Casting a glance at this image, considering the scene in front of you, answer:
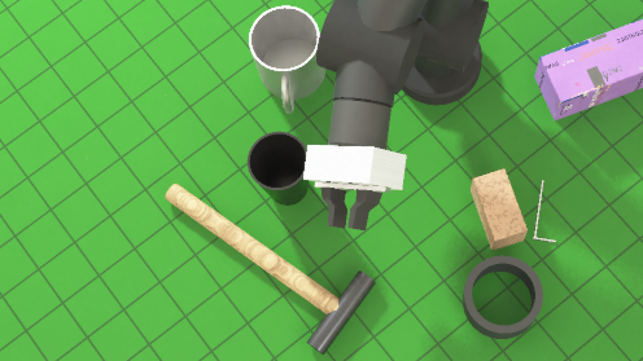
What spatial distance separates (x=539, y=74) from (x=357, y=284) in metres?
0.361

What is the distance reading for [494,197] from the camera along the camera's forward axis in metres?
1.318

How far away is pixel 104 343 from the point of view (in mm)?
1364

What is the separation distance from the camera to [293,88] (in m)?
1.399

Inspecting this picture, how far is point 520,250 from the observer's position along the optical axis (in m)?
1.352

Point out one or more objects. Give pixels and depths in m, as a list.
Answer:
- cup (279, 167): 1.397 m
- box (619, 62): 1.340 m

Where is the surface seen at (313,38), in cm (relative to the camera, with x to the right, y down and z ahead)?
(-1.1, -18.9, 142.3)

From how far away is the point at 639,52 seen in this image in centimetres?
134.2

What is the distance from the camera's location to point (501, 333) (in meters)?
1.277

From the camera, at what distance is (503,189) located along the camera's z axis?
1320mm

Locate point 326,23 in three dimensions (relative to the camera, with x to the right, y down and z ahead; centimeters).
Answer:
(0.5, -17.3, 119.0)

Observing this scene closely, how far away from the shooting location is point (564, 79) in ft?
4.396
